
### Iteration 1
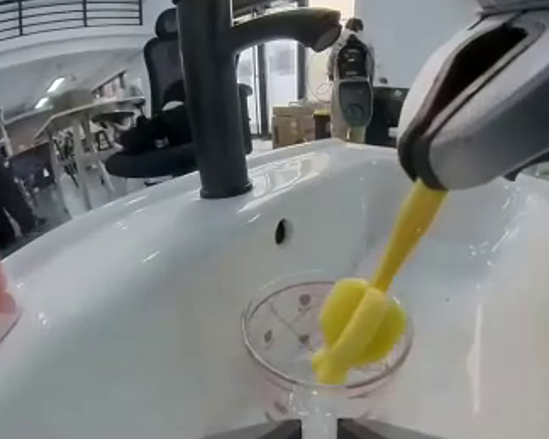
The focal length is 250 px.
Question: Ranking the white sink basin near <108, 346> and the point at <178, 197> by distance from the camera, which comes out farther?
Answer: the point at <178, 197>


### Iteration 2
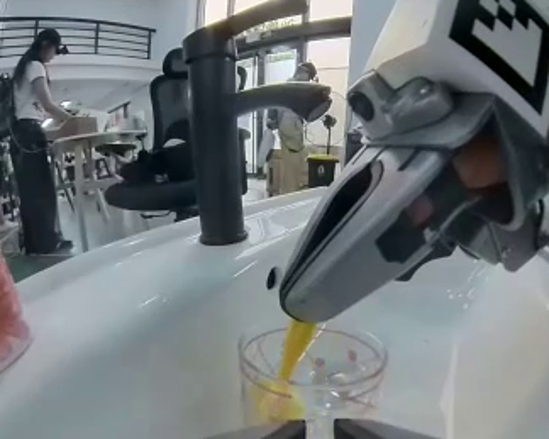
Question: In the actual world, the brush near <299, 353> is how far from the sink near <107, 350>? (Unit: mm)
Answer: about 107 millimeters

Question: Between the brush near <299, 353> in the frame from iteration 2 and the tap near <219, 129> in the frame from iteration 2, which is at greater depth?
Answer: the tap

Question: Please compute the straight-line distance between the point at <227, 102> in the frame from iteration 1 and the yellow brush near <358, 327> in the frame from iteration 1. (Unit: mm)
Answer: about 181 millimeters

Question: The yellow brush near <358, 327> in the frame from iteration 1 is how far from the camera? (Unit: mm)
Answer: about 97 millimeters

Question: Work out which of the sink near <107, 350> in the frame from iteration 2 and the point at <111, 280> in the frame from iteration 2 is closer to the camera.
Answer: the sink near <107, 350> in the frame from iteration 2

